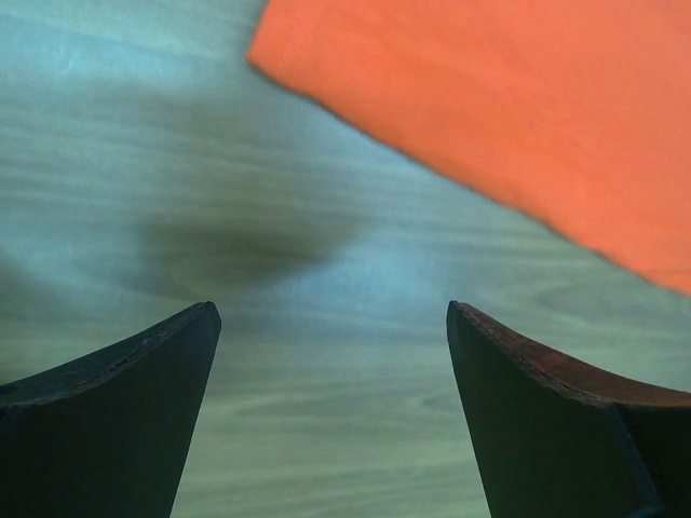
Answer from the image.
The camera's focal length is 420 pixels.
<question>How far is it from point 488,135 over to point 222,485 (inches)?</question>
<answer>8.2 inches.</answer>
<question>does point 222,485 exceed 12 inches in distance from the camera</question>
<answer>No.</answer>
<question>Which one's further back, point 330,166 or point 132,50?</question>
<answer>Point 330,166.</answer>
<question>What's the range from the camera to point 179,35 (inches)?</question>
<answer>5.6 inches.</answer>
<question>How far off is point 488,135 from whoever took this picture (inches)?</question>
<answer>7.4 inches.</answer>
<question>Please determine whether point 661,161 is closer to the camera than point 213,213.</question>
<answer>No.</answer>
